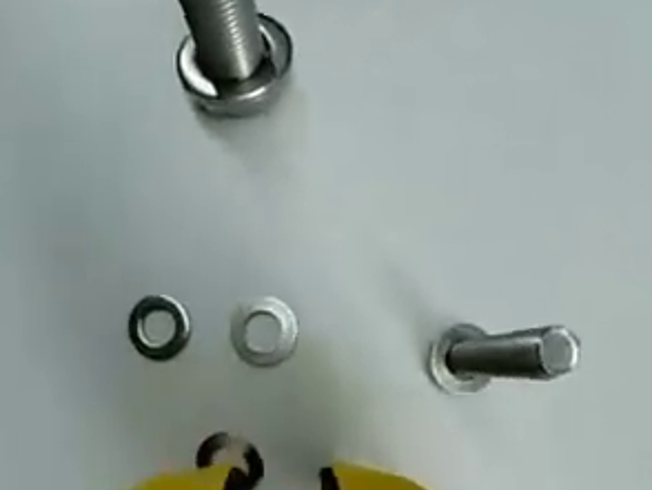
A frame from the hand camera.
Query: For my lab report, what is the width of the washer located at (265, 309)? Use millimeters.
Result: Close to 19 millimetres.
